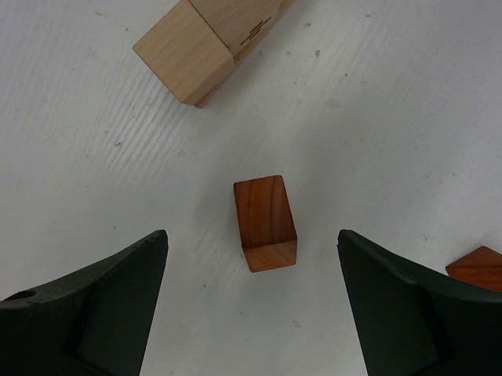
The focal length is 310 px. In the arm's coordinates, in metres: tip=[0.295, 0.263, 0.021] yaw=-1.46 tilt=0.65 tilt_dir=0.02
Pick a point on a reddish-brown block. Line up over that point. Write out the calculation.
Reddish-brown block: at (265, 222)
Where the gripper would land: (252, 218)
Offset right in the image ≈ 0.007 m
Offset up in the image ≈ -0.003 m
Image right, in the arm's axes = (cos(yaw), sin(yaw)) = (cos(-1.46), sin(-1.46)) = (0.111, -0.994)
Image up, in the arm's axes = (-sin(yaw), cos(yaw)) = (0.994, 0.111)
Move = offset right · image right + offset up · image up = 0.007 · (0.111, -0.994) + (-0.003) · (0.994, 0.111) = (-0.002, -0.007) m
New position = tip + move = (0.295, 0.263) + (-0.002, -0.007) = (0.293, 0.256) m
Distance to move = √((-0.002)² + (-0.007)²) = 0.007 m
Lined up before moving (within 0.02 m)? 0.007 < 0.02, so yes
